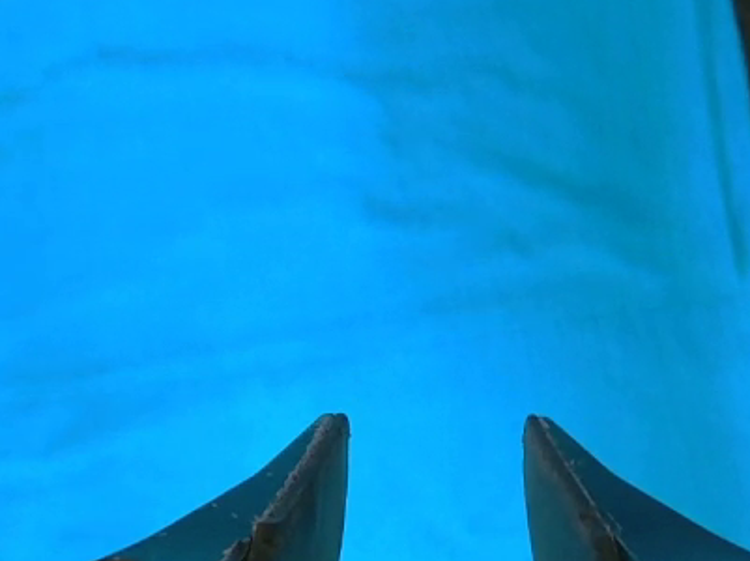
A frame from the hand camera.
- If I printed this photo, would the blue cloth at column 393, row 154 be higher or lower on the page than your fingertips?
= higher
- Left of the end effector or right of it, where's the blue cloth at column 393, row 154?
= left
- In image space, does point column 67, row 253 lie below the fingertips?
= no
